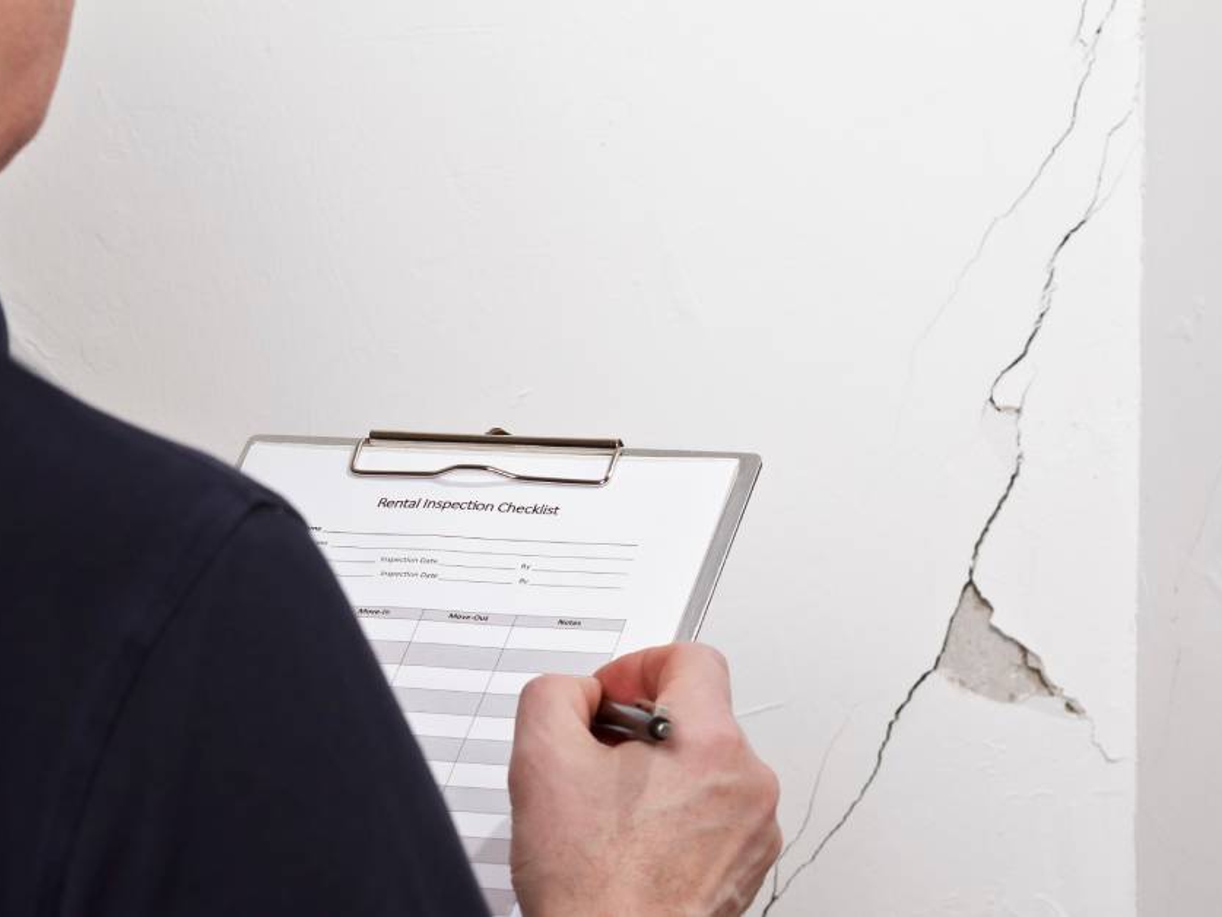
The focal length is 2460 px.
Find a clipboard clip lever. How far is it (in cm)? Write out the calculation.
Pixel: (485, 440)
Edge pixels: (355, 451), (618, 454)
Apparent span = sqrt((618 - 355)**2 + (454 - 451)**2) = 263 px
Real span ~ 12.0 cm
Depth = focal length * real span / apparent span = 2460 * 12.0 / 263 = 112.2 cm
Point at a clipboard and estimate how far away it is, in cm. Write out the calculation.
Pixel: (524, 476)
Edge pixels: (250, 438), (739, 523)
Apparent span = sqrt((739 - 250)**2 + (523 - 438)**2) = 496 px
Real span ~ 22.3 cm
Depth = focal length * real span / apparent span = 2460 * 22.3 / 496 = 110.6 cm
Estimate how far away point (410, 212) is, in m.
1.337
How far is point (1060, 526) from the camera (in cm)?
128.5
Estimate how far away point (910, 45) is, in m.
1.282
